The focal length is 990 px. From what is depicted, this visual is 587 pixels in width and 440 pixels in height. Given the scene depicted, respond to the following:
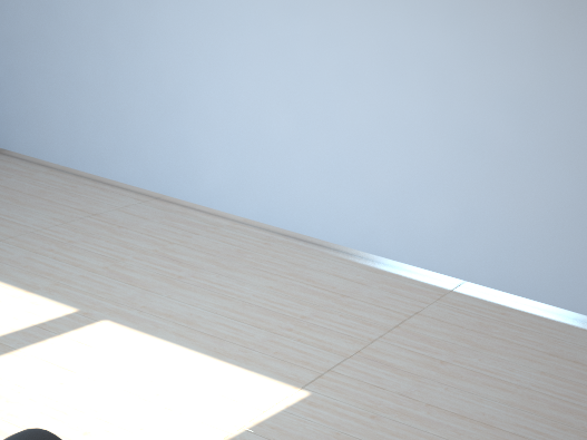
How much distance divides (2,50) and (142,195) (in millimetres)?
1612

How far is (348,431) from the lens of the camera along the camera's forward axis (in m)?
4.18

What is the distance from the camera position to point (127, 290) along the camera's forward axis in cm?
549

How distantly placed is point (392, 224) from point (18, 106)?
3223 millimetres

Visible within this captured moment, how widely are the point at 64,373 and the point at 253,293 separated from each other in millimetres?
1430

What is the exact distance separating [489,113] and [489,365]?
1.60 meters

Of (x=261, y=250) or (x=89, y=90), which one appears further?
(x=89, y=90)

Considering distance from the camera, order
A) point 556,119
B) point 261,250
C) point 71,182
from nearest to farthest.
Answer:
point 556,119, point 261,250, point 71,182

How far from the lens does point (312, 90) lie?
6387 mm

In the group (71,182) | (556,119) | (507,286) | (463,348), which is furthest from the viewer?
(71,182)

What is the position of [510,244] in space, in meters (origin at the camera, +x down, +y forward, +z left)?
(0.15, 5.86, -1.31)

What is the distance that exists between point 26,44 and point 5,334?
11.2 feet

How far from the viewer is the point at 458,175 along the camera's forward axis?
19.5ft

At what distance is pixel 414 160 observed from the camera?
6.10 metres

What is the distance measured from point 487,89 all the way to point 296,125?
1341 millimetres

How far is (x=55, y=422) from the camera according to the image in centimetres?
404

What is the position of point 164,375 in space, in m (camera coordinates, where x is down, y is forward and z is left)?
(0.71, 4.53, 0.59)

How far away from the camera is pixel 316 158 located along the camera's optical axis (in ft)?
21.2

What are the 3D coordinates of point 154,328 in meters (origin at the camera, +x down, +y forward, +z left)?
(0.55, 5.04, 0.70)

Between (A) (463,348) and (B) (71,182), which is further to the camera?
(B) (71,182)

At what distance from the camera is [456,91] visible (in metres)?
5.86

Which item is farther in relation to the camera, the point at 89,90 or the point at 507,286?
the point at 89,90

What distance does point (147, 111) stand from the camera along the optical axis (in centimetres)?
713
